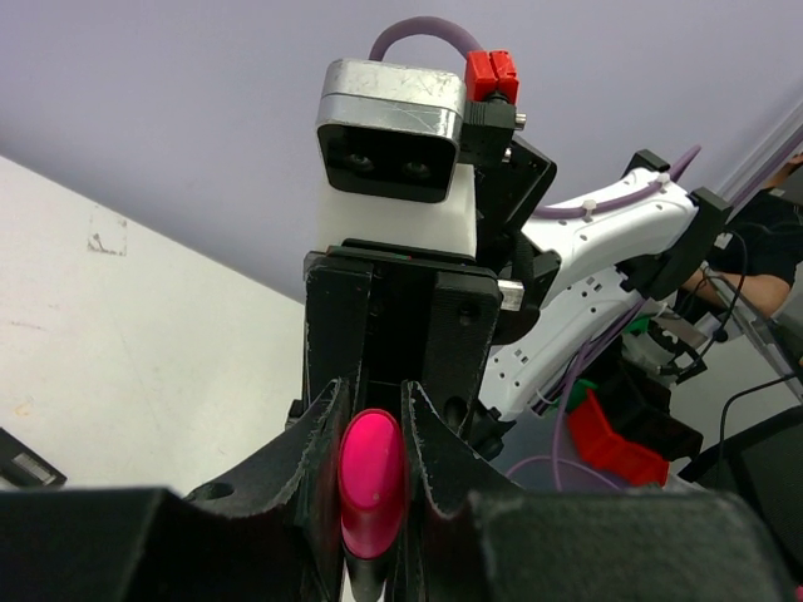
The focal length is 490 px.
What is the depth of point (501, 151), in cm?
16.1
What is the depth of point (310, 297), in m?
0.161
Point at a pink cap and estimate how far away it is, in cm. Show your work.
Location: (372, 450)
Opposite edges: (372, 409), (372, 558)
Size in the image = 558 - 409 = 149 px
True size ≈ 3.4 cm
Depth = focal length × true size / size in the image = 490 × 3.4 / 149 = 11.2 cm
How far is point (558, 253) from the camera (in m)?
0.338
